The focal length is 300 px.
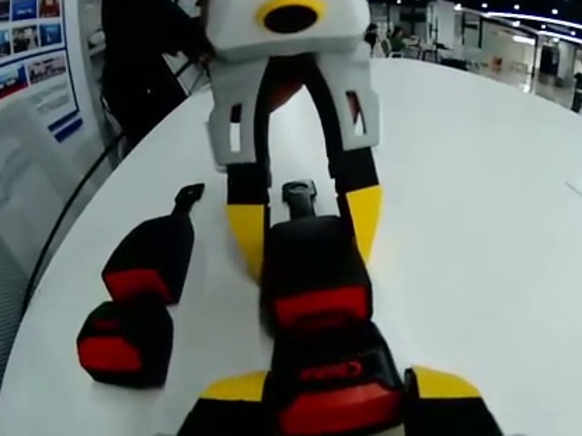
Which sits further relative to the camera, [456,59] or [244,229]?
[456,59]

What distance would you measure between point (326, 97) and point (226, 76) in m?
0.056

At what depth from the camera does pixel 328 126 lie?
161mm

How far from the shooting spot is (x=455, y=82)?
29.88 inches

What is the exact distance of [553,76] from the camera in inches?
139.02

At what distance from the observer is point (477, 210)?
8.26 inches

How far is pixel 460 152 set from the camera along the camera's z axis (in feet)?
1.012

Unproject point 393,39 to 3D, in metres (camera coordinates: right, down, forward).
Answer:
(1.760, -3.379, 4.577)

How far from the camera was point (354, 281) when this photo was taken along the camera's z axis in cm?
12.6

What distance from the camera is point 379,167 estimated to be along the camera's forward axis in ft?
0.940

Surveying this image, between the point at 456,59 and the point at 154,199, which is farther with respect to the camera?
the point at 456,59

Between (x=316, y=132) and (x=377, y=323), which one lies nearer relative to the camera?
(x=377, y=323)

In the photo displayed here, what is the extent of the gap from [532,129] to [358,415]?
561mm

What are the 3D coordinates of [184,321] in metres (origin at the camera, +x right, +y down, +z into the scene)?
(-0.064, 0.058, 0.158)

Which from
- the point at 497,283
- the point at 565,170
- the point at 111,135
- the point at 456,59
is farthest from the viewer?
the point at 456,59

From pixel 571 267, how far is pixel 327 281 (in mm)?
187

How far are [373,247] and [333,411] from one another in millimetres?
120

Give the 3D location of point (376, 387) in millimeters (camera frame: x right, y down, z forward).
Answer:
(30, 61, 91)

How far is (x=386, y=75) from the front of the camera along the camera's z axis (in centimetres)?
84.6

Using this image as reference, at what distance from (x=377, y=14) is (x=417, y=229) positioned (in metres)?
6.522

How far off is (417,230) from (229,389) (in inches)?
6.52

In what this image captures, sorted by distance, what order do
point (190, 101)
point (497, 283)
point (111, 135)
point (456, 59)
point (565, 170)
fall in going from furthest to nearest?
point (456, 59) > point (111, 135) > point (190, 101) > point (565, 170) > point (497, 283)

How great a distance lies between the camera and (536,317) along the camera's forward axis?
0.120 meters
